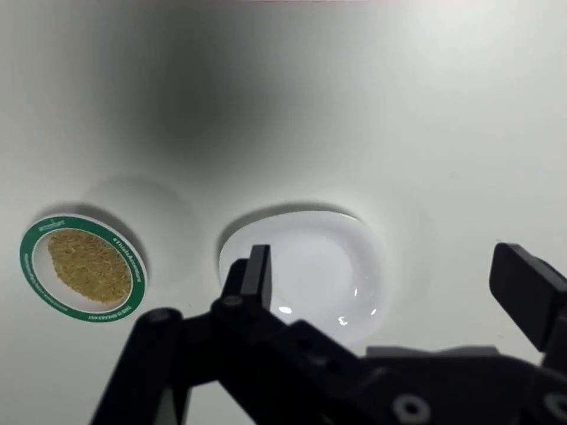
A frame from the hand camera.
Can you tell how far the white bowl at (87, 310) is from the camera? 531 mm
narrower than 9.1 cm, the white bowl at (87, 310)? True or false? False
